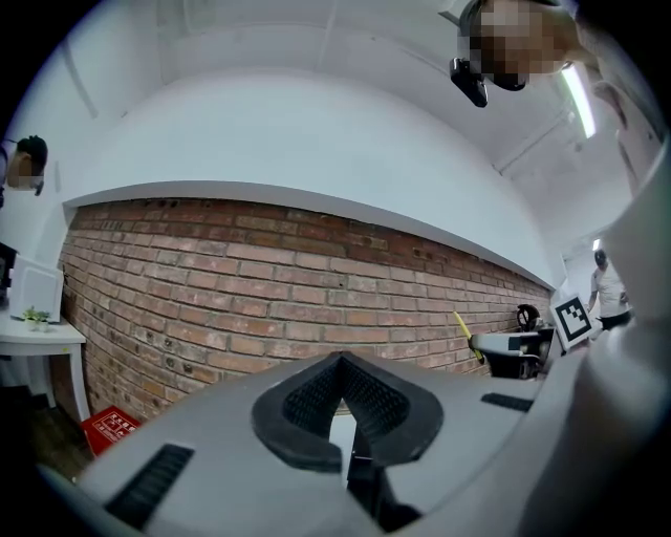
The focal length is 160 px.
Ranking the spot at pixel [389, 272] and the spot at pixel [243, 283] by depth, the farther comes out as the spot at pixel [389, 272].
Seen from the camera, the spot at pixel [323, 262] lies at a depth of 54.1 centimeters.
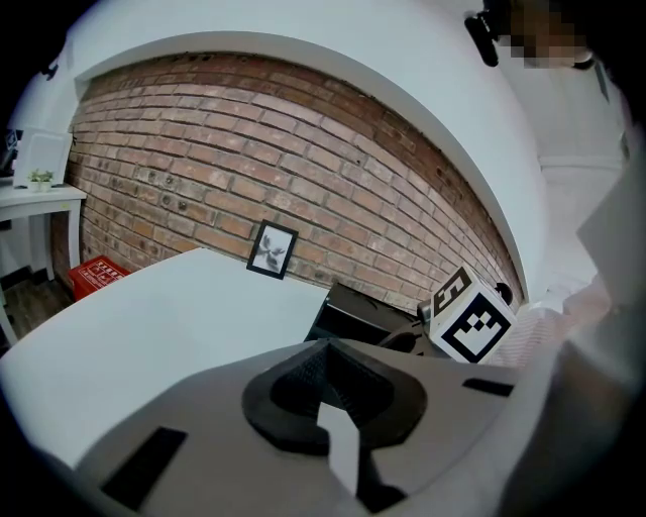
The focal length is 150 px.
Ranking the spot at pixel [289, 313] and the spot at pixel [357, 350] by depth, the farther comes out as the spot at pixel [289, 313].
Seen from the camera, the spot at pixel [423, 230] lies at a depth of 55.6 centimeters.
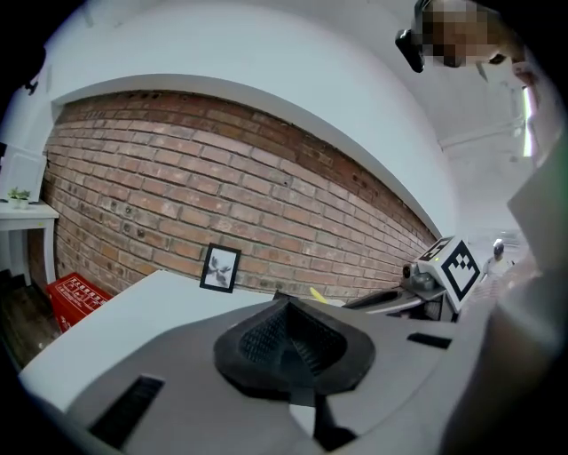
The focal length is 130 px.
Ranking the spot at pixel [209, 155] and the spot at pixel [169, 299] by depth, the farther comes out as the spot at pixel [209, 155].
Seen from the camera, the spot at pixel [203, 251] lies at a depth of 42.2 centimeters.
